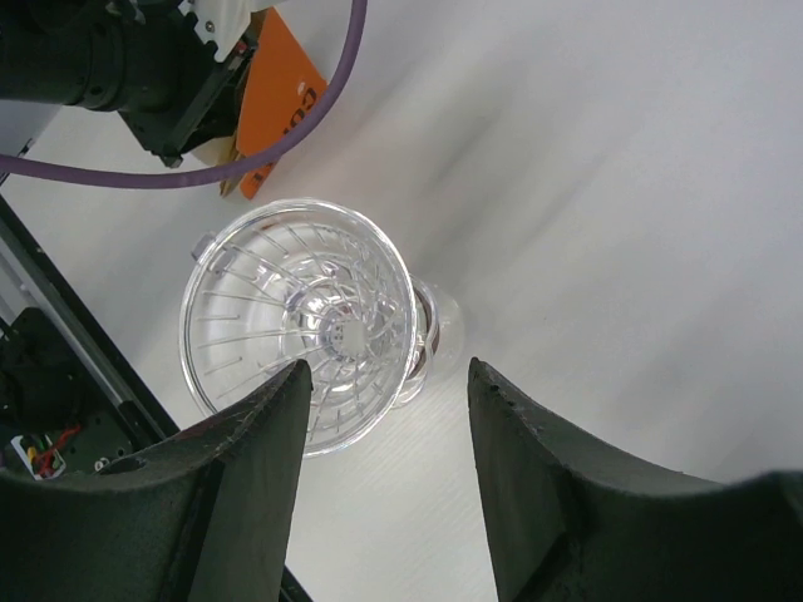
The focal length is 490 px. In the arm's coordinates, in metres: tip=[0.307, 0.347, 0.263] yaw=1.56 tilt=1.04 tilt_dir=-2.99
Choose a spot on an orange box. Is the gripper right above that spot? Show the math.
Orange box: at (284, 94)
Going straight down, the gripper lands at: (471, 374)
Error right in the image ≈ -0.134 m
Error up in the image ≈ 0.213 m
Image right, in the arm's axes = (cos(yaw), sin(yaw)) = (cos(1.56), sin(1.56)) = (0.011, 1.000)
Image up, in the arm's axes = (-sin(yaw), cos(yaw)) = (-1.000, 0.011)
Move = error right · image right + error up · image up = -0.134 · (0.011, 1.000) + 0.213 · (-1.000, 0.011) = (-0.214, -0.132) m
Goal = tip + move = (0.307, 0.347) + (-0.214, -0.132) = (0.093, 0.215) m
Length of the move = √((-0.214)² + (-0.132)²) = 0.251 m
Lined up (within 0.02 m)? 0.251 ≥ 0.02, so no
